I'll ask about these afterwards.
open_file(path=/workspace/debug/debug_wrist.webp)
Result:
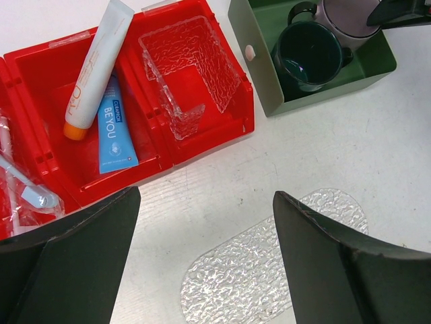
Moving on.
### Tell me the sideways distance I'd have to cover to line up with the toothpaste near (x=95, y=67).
left by 5.1 inches

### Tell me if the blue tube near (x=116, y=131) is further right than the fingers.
no

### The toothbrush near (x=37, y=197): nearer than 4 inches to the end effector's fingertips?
no

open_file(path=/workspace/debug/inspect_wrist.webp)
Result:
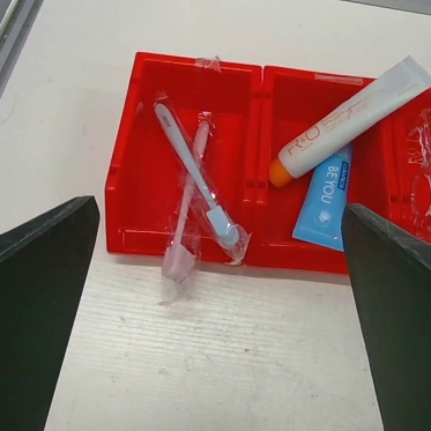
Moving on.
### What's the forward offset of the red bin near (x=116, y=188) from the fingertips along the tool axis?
about 5.1 inches

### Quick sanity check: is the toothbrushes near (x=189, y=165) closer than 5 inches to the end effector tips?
no

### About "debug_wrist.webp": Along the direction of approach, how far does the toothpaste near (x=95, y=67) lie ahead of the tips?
about 7.3 inches

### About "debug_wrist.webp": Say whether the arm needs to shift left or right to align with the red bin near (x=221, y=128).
right

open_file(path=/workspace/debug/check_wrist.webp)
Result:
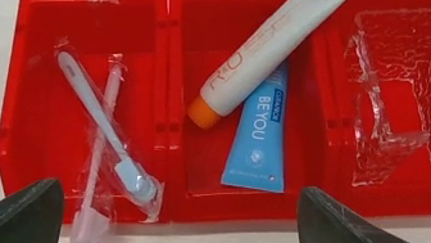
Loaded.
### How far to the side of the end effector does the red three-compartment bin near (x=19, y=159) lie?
left by 4.9 inches

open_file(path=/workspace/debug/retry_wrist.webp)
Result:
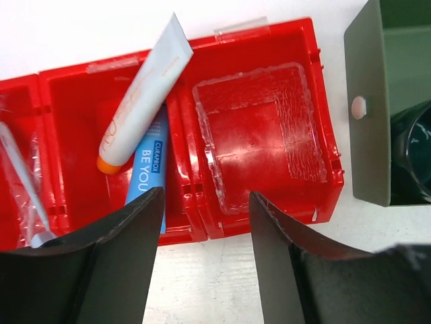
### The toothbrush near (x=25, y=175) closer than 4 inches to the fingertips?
no

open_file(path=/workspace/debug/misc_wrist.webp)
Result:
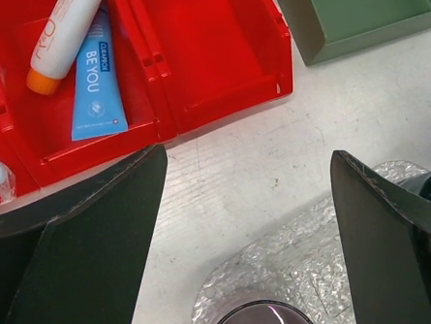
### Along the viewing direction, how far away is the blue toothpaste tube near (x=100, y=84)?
about 13.0 inches

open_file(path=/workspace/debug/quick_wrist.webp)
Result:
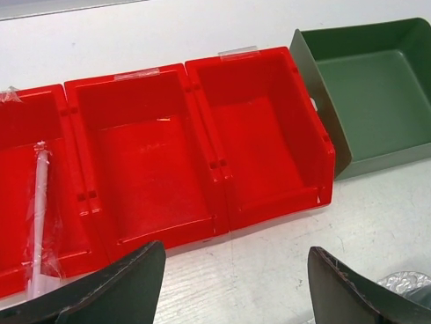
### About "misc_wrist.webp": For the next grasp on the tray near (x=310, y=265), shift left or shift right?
right

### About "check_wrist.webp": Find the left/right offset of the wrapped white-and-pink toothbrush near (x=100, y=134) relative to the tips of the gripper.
left by 2.8 inches

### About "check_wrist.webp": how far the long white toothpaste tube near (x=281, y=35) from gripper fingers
about 10.3 inches

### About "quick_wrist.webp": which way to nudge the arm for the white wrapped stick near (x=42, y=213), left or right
left

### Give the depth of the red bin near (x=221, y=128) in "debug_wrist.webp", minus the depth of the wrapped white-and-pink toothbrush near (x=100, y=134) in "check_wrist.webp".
-2.2 inches

